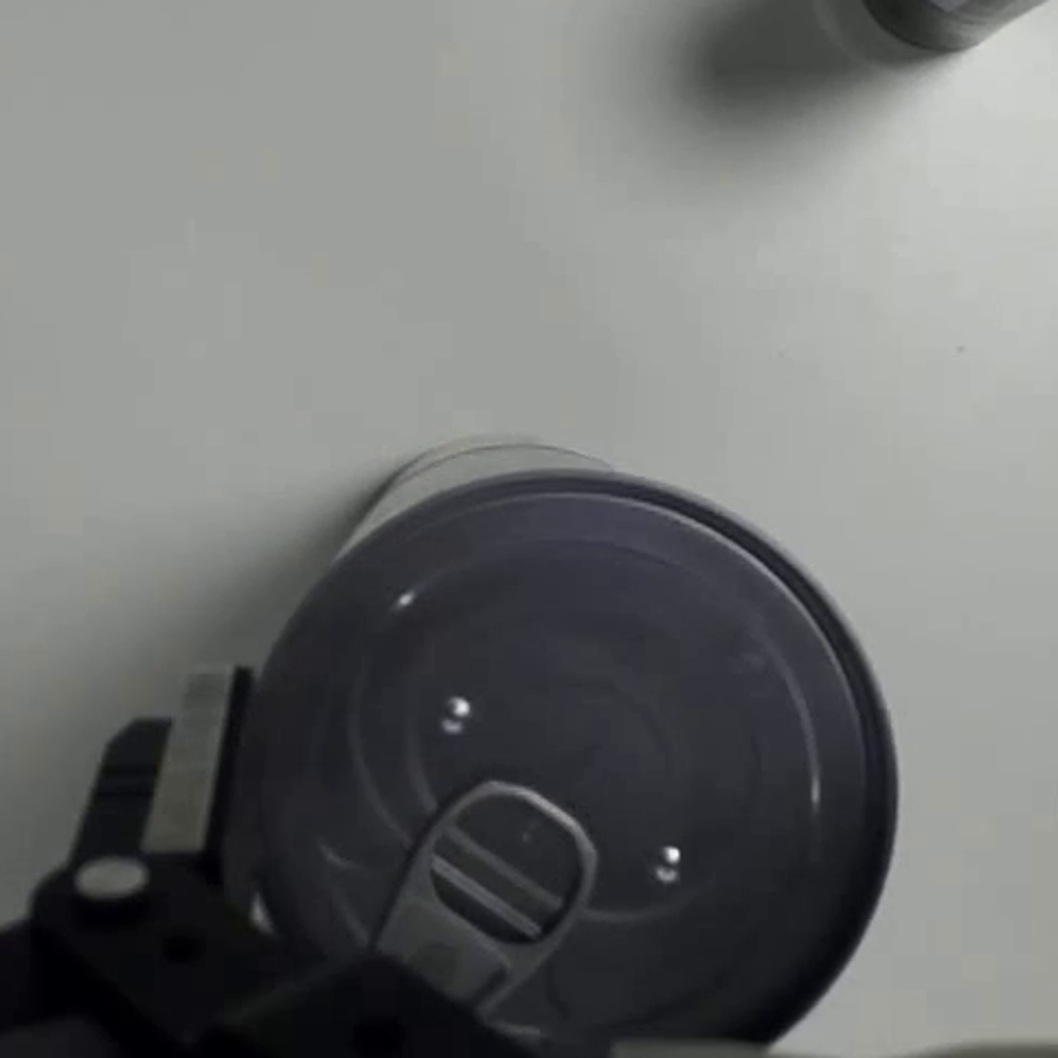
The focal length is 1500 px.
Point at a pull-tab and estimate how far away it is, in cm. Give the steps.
Pixel: (492, 894)
Edge pixels: (418, 846), (561, 938)
Size in pixels = √((561 - 418)² + (938 - 846)²) = 170 px
Physical size ≈ 1.9 cm
Distance from the camera = focal length · physical size / size in pixels = 1500 · 1.9 / 170 = 16.8 cm
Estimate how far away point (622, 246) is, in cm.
36.9
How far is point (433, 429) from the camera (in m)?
0.376
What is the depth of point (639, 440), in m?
0.374
